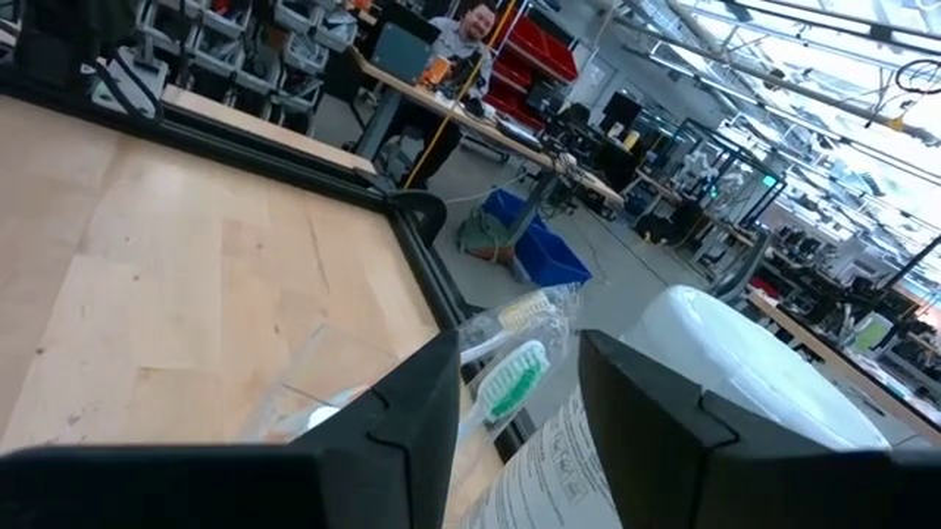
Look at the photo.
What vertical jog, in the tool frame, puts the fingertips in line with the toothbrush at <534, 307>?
54 millimeters down
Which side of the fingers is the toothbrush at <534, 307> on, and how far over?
22 millimeters right
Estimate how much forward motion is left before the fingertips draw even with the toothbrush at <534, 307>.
135 millimeters
